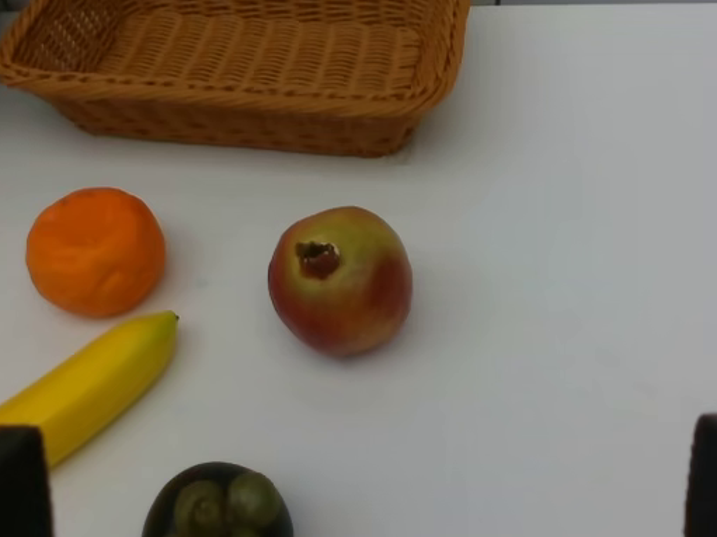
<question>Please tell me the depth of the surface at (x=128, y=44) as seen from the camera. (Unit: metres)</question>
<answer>0.654 metres from the camera.</answer>
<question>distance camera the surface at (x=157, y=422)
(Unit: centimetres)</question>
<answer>Roughly 43.6 centimetres from the viewpoint.</answer>
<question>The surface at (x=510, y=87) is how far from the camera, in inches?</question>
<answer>About 23.3 inches.</answer>
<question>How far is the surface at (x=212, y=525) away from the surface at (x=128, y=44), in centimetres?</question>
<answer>approx 43.9 centimetres</answer>
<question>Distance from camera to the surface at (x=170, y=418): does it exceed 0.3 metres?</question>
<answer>yep</answer>
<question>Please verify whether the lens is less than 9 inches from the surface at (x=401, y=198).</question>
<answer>nope</answer>
